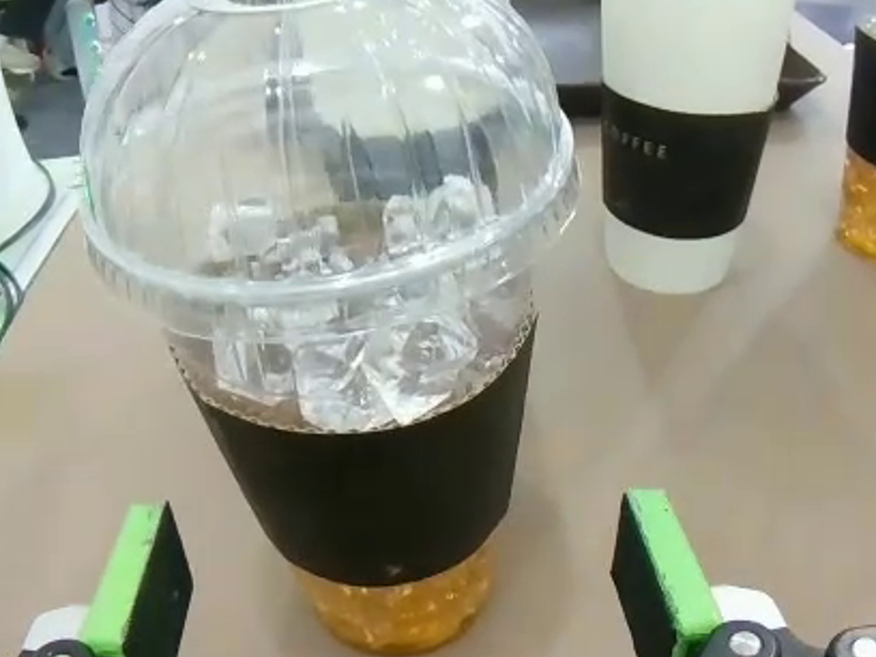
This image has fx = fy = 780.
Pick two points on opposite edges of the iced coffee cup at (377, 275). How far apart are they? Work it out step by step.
True size ≈ 8.0 cm
Edge pixels: (192, 394), (572, 152)
Apparent size = √((572 − 192)² + (394 − 152)²) = 451 px
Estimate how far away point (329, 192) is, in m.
0.105
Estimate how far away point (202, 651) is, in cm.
20.2
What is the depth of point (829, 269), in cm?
35.6
